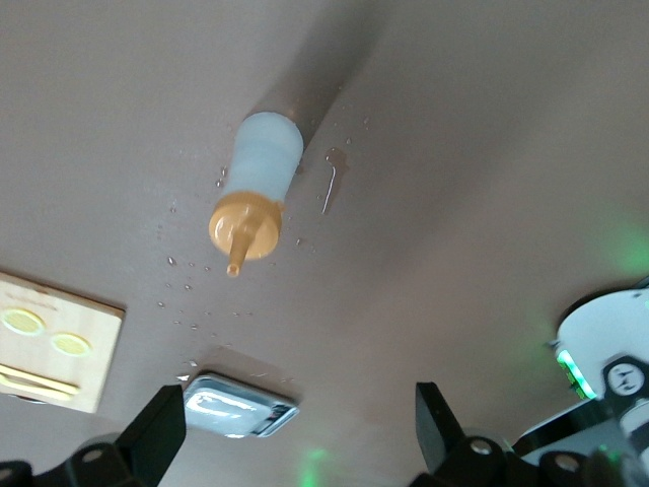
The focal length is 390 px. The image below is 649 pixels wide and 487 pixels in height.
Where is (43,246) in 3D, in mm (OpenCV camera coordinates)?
(-379, 1, 519)

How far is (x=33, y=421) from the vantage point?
84.0cm

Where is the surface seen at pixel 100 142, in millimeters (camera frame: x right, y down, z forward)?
(-246, -112, 423)

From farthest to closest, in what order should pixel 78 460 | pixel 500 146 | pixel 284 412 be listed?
pixel 284 412 > pixel 500 146 > pixel 78 460

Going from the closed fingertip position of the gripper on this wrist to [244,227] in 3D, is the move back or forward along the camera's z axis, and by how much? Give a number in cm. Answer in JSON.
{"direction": "forward", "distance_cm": 12.6}

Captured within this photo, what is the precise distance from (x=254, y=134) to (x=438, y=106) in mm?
185

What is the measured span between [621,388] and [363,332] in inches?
13.29

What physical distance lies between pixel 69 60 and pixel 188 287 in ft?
1.019

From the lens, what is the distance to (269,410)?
71.5 centimetres

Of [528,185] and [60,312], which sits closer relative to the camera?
[528,185]

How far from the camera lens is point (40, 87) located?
1.270 ft

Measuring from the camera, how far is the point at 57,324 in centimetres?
59.5

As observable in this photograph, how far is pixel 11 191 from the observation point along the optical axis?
0.465m

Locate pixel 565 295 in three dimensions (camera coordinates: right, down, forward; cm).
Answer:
(34.4, 7.3, 56.1)

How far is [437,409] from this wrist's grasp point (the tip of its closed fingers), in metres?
0.061

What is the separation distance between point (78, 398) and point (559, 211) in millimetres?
861

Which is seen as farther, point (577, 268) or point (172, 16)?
point (577, 268)

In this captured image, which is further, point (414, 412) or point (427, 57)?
point (414, 412)

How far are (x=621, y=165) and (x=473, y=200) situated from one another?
0.160 meters

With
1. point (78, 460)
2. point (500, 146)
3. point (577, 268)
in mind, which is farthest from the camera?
point (577, 268)

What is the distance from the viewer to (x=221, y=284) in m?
0.559

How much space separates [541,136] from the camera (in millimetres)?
409

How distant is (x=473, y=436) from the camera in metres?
0.107

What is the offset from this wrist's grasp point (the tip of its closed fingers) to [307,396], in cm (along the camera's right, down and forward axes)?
(-2.6, 22.9, 58.5)

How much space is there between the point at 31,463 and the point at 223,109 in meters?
1.103

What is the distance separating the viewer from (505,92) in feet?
1.251

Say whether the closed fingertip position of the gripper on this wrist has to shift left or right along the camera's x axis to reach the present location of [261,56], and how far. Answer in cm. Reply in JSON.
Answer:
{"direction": "left", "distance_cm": 5.1}
